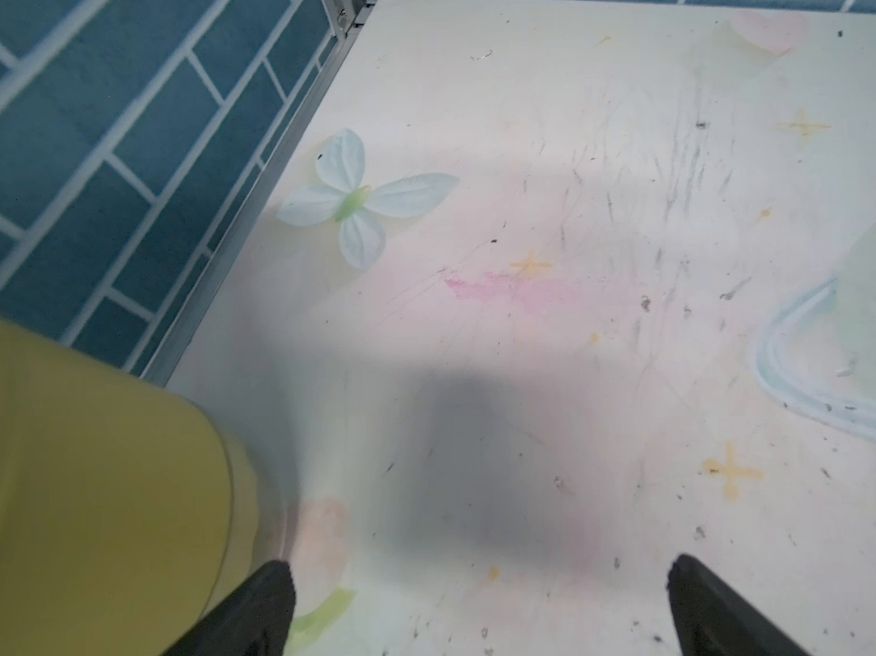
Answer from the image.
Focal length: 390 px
the heart from fingertips, gripper axes: Right: 9 in, then up: 6 in, then forward: 11 in
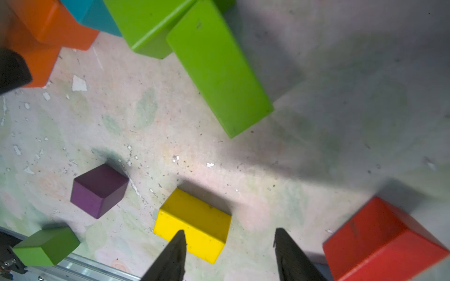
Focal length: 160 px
the green brick located at x=204, y=45 from fingertips, gripper axes: Left: 0 in, then up: 4 in, then forward: 1 in
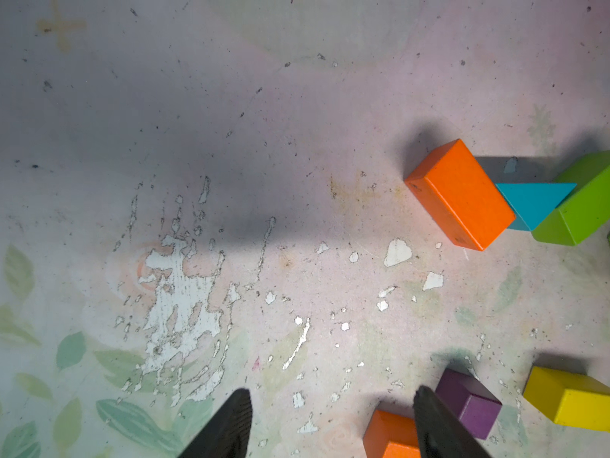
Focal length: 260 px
the teal triangle from fingertips, gripper axes: Right: 5 in, then up: 1 in, then forward: 3 in
